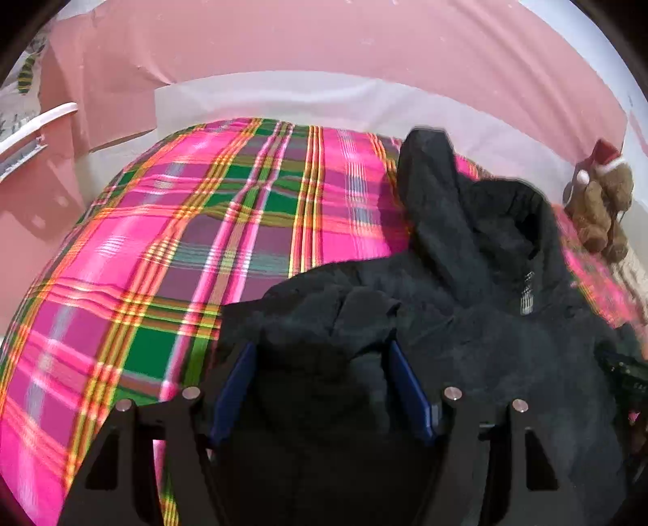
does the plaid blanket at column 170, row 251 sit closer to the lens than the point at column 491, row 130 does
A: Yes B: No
A: Yes
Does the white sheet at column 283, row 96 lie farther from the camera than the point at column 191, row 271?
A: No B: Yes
B: Yes
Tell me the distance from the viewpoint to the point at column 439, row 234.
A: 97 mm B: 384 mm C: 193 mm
C: 193 mm
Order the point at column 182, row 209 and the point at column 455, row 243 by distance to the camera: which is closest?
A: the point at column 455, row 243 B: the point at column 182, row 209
A: the point at column 455, row 243
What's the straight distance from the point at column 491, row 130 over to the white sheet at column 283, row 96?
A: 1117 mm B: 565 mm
B: 565 mm
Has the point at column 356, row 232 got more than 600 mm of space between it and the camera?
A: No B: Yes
A: No
